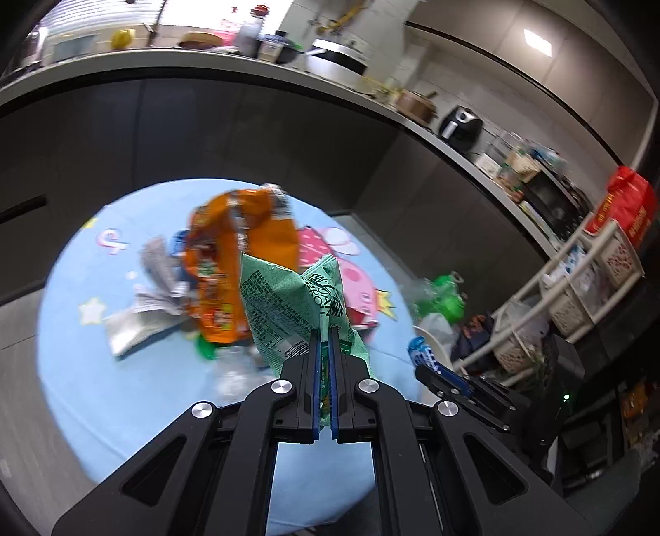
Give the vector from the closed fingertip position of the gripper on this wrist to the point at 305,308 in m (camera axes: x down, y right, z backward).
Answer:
(-0.017, -0.010, -0.008)

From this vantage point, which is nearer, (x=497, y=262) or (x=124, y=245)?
(x=124, y=245)

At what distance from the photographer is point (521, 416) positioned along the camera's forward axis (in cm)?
15.8

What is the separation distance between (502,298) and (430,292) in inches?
21.24

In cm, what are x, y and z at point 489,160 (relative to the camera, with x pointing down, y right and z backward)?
(-71.8, 102.0, -119.3)

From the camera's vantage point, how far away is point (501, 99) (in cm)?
116.2

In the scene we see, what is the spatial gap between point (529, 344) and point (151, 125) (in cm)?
156.3

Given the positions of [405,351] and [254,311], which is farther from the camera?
[405,351]

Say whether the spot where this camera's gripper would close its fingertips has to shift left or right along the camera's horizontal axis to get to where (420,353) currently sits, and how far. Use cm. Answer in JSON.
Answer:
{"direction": "right", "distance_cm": 9.6}

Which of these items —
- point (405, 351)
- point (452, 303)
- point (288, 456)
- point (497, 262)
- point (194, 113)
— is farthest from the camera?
point (497, 262)

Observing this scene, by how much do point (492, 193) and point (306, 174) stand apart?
0.973 meters

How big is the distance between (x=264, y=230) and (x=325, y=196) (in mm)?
1257

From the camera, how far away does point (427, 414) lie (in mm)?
71

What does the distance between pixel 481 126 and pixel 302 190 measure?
48.84 inches

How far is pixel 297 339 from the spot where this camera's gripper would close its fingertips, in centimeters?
2.3

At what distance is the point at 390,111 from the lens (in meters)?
1.132

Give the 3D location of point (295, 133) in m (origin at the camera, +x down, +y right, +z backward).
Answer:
(-0.592, -0.116, -0.924)

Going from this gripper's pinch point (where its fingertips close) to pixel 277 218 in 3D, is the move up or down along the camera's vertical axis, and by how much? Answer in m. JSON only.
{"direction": "up", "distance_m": 0.091}

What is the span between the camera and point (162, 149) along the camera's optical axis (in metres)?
0.612

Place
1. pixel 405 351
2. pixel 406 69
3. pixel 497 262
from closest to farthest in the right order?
pixel 405 351 → pixel 497 262 → pixel 406 69

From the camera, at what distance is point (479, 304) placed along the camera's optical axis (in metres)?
1.272

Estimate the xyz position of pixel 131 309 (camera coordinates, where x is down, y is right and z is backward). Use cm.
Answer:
(3.6, -21.8, -22.5)

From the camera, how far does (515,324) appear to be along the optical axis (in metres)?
0.730

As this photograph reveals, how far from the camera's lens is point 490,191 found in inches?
41.78

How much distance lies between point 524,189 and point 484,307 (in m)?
0.744

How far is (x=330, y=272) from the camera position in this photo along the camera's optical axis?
0.162 meters

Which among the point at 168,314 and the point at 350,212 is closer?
the point at 168,314
